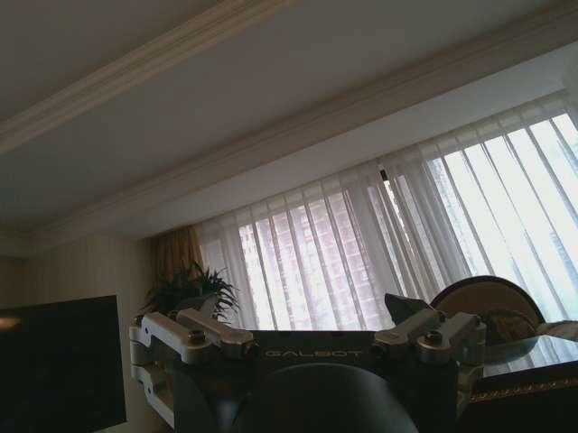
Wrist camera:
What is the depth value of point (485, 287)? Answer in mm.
About 2161 millimeters.
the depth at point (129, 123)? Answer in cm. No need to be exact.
Approximately 217 centimeters.
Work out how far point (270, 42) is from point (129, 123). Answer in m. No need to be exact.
approx 1.00 meters
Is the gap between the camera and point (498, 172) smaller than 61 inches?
no
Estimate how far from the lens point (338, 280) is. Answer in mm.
About 3093 millimeters.
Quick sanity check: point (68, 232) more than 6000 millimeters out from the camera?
no
